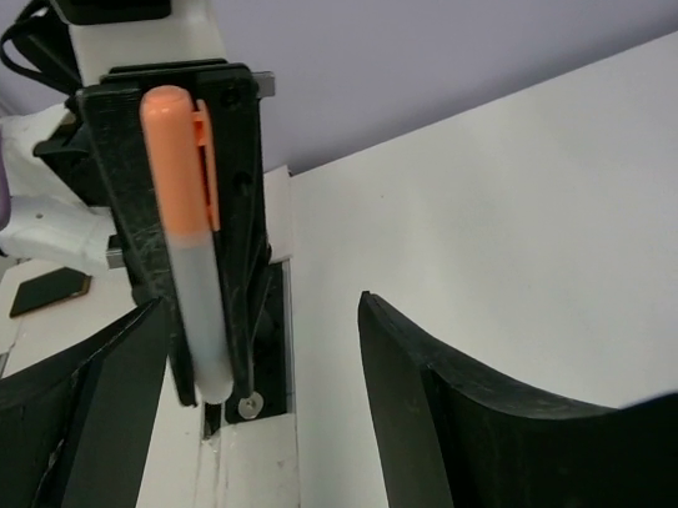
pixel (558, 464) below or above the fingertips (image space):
below
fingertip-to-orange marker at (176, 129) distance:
0.06 m
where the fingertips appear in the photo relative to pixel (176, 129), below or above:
below
